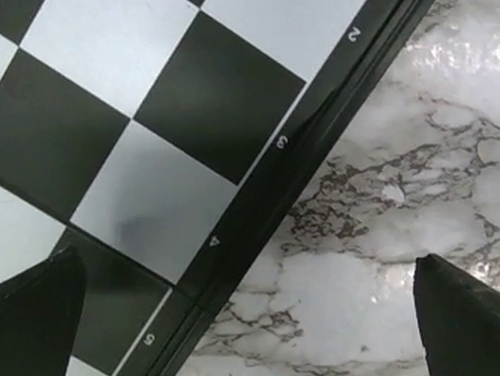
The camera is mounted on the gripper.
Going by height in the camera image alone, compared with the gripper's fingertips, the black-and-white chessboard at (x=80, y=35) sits higher.
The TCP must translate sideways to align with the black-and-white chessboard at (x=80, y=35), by 4.6 cm to the left.
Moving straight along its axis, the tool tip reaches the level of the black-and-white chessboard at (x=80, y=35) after 5.3 cm.
